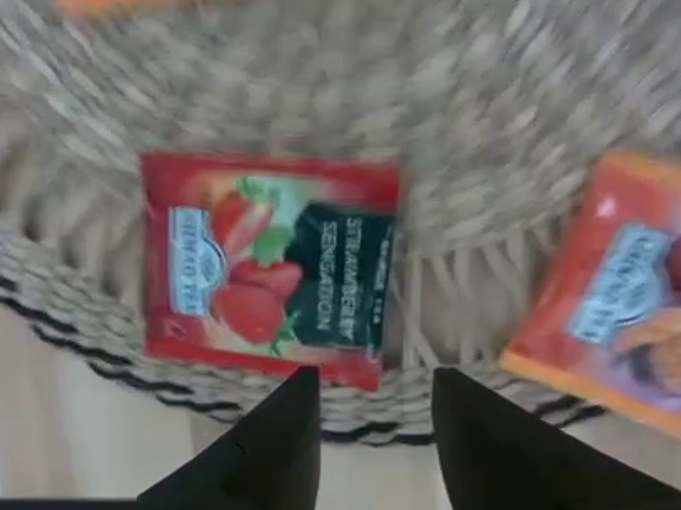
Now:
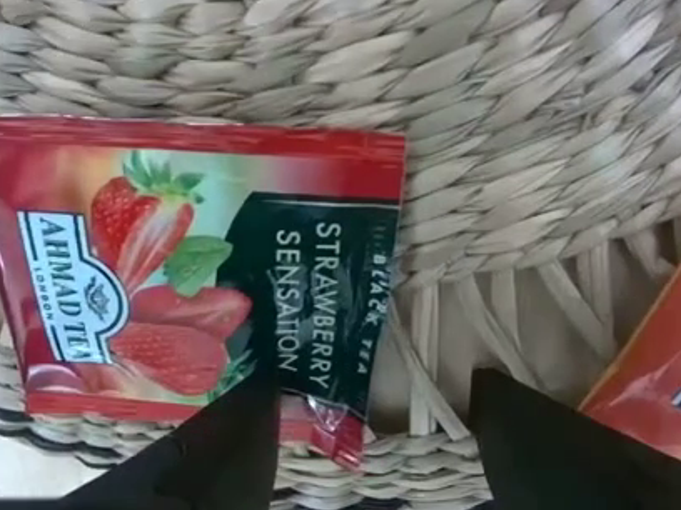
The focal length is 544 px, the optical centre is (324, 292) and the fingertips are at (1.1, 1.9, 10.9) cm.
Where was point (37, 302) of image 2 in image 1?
[168, 267]
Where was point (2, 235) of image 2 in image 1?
[157, 223]
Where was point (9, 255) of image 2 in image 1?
[158, 235]
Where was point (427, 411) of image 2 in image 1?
[414, 349]
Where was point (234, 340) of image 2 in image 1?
[290, 301]
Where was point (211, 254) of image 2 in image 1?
[282, 238]
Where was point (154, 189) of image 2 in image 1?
[253, 197]
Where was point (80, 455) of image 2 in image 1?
[162, 394]
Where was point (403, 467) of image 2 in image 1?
[396, 394]
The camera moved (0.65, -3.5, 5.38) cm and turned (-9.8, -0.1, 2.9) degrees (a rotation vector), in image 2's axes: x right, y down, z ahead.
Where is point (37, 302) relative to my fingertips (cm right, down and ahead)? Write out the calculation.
Same point in image 1: (168, 267)
Lens distortion: small
With the camera's turn undone = (168, 267) rotated by (9.8, 0.1, -2.9) degrees = (162, 180)
Shift in x = 162 − 37 = 125 px
Pixels from centre = 162 − 324 = -162 px
Depth = (focal length × move right − pixels from centre × move ahead) ÷ shift = (544 × 0.65 − (-162) × 5.38) ÷ 125 = (353.6 − (-871.56)) ÷ 125 = 1225.16 ÷ 125 = 9.8 cm
Right of the camera = (x − centre x) × depth ÷ focal length = (37 − 324) × 9.8 ÷ 544 = -5.2 cm
Down from the camera = (y − centre y) × depth ÷ focal length = (302 − 292) × 9.8 ÷ 544 = 0.2 cm
From the fingertips = (right, down, depth) − fingertips = (-5.2, 0.2, 9.8) − (1.1, 1.9, 10.9) = (-6.3, -1.7, -1.1) cm
Between the fingers? no
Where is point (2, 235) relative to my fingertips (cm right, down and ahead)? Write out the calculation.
Same point in image 1: (157, 223)
Lens distortion: small
With the camera's turn undone = (157, 223) rotated by (9.8, 0.1, -2.9) degrees = (146, 134)
Shift in x = 146 − 2 = 144 px
Pixels from centre = 146 − 324 = -178 px
Depth = (focal length × move right − pixels from centre × move ahead) ÷ shift = (544 × 0.65 − (-178) × 5.38) ÷ 144 = (353.6 − (-957.64)) ÷ 144 = 1311.24 ÷ 144 = 9.1 cm
Right of the camera = (x − centre x) × depth ÷ focal length = (2 − 324) × 9.1 ÷ 544 = -5.4 cm
Down from the camera = (y − centre y) × depth ÷ focal length = (235 − 292) × 9.1 ÷ 544 = -1.0 cm
From the fingertips = (right, down, depth) − fingertips = (-5.4, -1.0, 9.1) − (1.1, 1.9, 10.9) = (-6.5, -2.9, -1.8) cm
Between the fingers? no
